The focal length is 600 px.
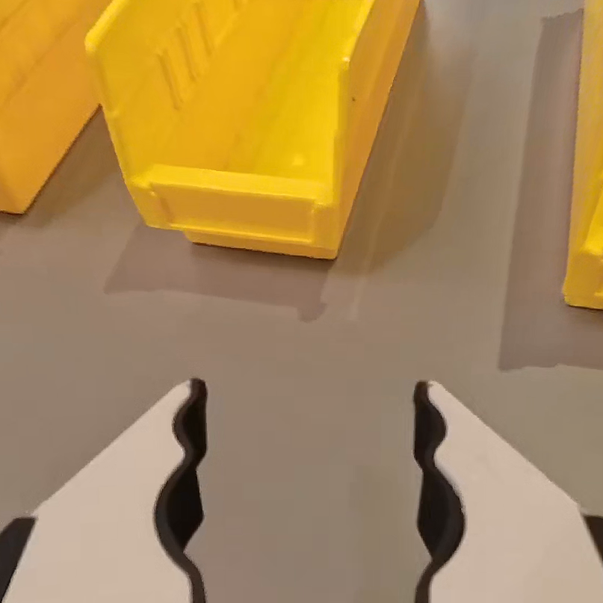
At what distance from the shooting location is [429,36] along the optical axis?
0.448 meters

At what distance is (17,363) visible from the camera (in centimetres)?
29.4

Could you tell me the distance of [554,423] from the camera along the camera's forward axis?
0.242 m

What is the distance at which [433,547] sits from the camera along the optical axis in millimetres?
101

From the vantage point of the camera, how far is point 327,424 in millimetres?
253

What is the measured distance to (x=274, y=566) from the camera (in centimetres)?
21.2

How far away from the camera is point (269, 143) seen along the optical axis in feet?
1.279

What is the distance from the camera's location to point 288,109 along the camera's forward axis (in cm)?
41.0
